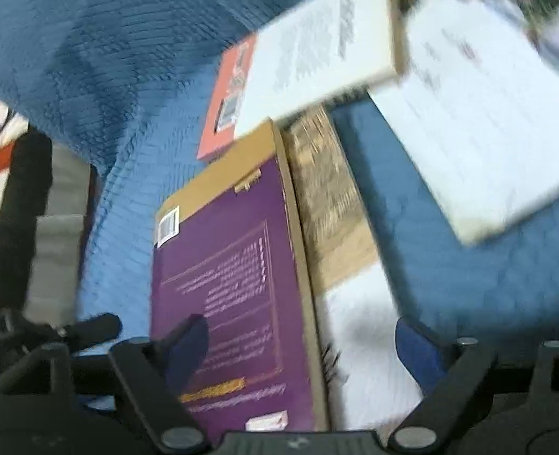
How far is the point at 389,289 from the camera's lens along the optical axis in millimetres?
189

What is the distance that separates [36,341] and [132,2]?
0.392 meters

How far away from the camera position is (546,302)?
14.2 cm

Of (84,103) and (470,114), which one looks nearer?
(470,114)

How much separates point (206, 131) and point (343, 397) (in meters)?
0.289

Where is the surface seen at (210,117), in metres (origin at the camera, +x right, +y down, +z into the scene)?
(-0.071, -0.111, 0.388)

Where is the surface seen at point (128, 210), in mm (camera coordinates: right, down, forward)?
(-193, -22, 480)

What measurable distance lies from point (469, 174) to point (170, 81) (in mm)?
446

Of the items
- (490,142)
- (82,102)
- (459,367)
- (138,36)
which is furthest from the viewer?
(82,102)

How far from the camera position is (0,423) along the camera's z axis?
0.051 metres

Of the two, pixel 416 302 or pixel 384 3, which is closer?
pixel 416 302

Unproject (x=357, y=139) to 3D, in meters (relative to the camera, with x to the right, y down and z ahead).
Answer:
(0.052, -0.059, 0.258)

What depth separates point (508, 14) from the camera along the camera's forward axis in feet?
0.646

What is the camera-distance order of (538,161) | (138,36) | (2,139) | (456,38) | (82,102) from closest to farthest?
(538,161) → (456,38) → (138,36) → (82,102) → (2,139)

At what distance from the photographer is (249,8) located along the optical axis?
0.371 m

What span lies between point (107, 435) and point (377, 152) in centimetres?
22.5

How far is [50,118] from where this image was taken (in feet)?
1.694

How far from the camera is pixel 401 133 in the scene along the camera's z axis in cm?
22.8

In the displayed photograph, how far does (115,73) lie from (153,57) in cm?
6.5

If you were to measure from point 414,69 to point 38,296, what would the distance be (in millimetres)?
509

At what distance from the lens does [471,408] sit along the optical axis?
0.066 metres

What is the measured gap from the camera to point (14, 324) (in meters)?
0.184

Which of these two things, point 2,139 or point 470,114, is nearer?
point 470,114
